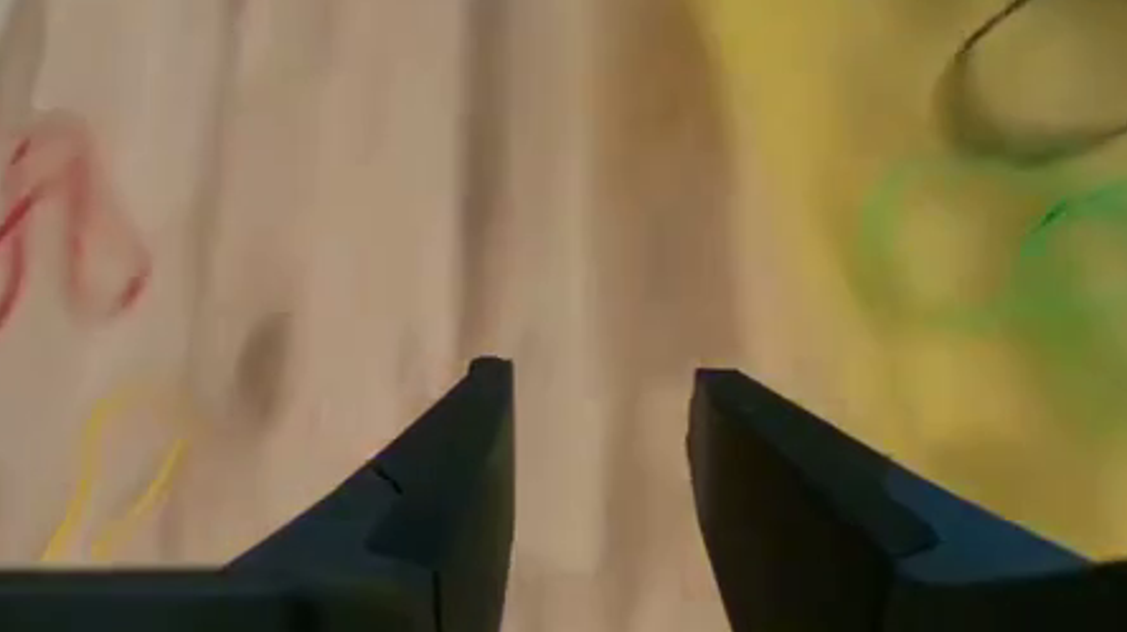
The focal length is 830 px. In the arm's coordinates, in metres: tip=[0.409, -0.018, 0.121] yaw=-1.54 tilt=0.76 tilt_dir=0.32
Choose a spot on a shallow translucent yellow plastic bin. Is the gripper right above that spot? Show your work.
Shallow translucent yellow plastic bin: pixel (836, 19)
Going straight down, the gripper lands at: (695, 478)
Error right in the picture ≈ 0.052 m
Error up in the picture ≈ 0.134 m
Picture right, in the arm's axes = (cos(yaw), sin(yaw)) = (cos(-1.54), sin(-1.54)) = (0.031, -1.000)
Picture up, in the arm's axes = (-sin(yaw), cos(yaw)) = (1.000, 0.031)
Move = error right × picture right + error up × picture up = 0.052 × (0.031, -1.000) + 0.134 × (1.000, 0.031) = (0.136, -0.048) m
Goal = tip + move = (0.409, -0.018) + (0.136, -0.048) = (0.545, -0.066) m
Length of the move = √(0.136² + (-0.048)²) = 0.144 m
Lined up (within 0.02 m)? 0.144 ≥ 0.02, so no
